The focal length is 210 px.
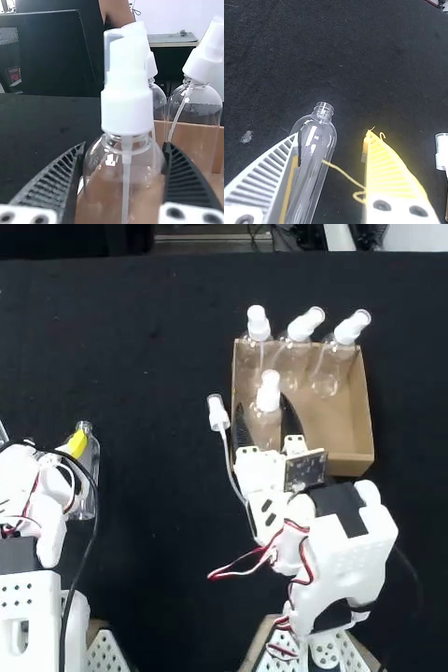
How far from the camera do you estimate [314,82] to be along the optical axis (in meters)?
0.240

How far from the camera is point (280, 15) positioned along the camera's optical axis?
0.262m

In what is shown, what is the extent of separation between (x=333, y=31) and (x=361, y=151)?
16.1cm

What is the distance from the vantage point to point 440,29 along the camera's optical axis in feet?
1.217

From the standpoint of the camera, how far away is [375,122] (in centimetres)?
25.0

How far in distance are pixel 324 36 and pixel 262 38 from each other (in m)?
0.079

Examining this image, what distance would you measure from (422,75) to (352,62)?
0.111 m

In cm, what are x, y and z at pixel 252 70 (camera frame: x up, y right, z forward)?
(4.3, -8.7, 21.8)

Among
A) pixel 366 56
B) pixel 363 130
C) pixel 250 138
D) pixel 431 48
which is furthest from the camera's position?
pixel 431 48

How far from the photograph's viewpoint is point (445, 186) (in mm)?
253

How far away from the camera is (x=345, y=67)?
265 mm

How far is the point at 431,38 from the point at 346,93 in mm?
201

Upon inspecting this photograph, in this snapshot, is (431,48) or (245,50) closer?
(245,50)

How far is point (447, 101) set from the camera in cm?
30.9

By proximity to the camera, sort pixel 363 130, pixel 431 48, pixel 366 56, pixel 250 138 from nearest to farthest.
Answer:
1. pixel 250 138
2. pixel 363 130
3. pixel 366 56
4. pixel 431 48

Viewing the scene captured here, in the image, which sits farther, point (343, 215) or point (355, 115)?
point (355, 115)

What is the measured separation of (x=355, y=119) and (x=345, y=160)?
49 mm

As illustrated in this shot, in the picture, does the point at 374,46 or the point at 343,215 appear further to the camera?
the point at 374,46

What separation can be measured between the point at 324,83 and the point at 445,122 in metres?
0.172

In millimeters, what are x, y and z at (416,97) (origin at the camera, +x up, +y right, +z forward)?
(19, 107, 290)

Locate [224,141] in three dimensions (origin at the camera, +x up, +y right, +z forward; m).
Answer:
(-0.027, -0.098, 0.183)

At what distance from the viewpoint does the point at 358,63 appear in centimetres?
27.6

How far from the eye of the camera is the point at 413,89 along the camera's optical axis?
29.4 cm
